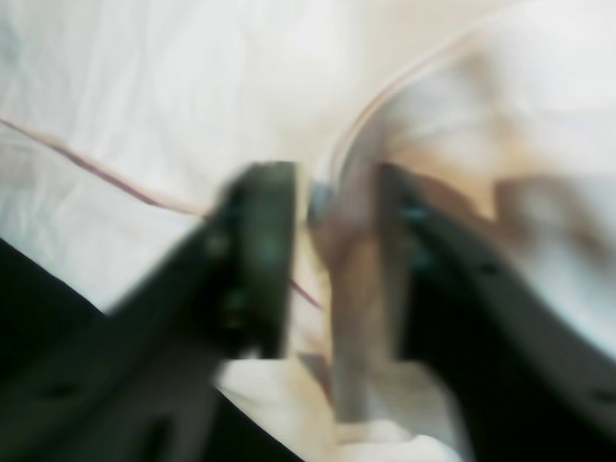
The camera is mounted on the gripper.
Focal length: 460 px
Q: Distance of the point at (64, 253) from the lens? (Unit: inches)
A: 12.7 in
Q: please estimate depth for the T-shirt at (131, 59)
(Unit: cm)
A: 25.9 cm
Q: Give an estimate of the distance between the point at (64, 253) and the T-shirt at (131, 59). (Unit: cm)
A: 14.5 cm
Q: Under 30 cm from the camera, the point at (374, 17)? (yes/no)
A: yes
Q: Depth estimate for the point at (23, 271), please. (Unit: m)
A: 0.385 m
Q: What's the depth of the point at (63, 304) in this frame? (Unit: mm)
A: 355 mm
